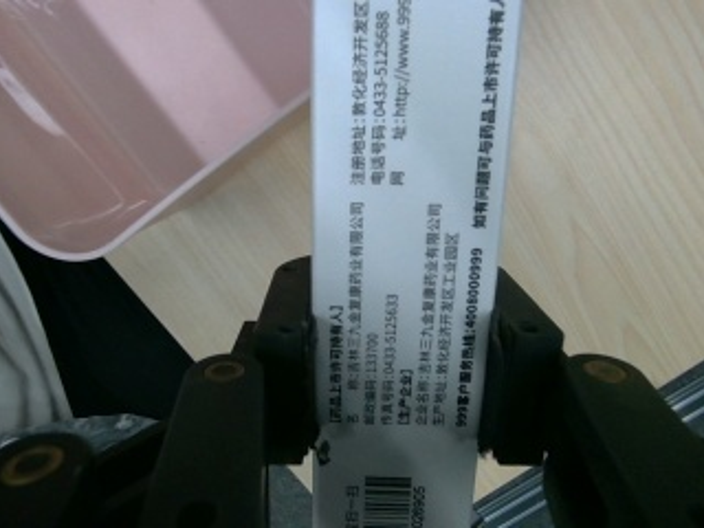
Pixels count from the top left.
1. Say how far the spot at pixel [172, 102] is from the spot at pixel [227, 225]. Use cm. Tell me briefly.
Between the spot at pixel [172, 102] and the spot at pixel [227, 225], the distance is 7.9 cm.
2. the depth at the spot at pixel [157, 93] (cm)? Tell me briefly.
Looking through the camera, the spot at pixel [157, 93] is about 27.6 cm away.
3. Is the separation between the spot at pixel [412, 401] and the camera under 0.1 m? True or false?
True
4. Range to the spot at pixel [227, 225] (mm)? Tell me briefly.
In camera coordinates, the spot at pixel [227, 225] has a depth of 299 mm.
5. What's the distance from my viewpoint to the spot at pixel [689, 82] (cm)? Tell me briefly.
The distance between the lens and the spot at pixel [689, 82] is 29.5 cm.
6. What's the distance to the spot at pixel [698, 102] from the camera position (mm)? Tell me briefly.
The range from the camera to the spot at pixel [698, 102] is 298 mm.
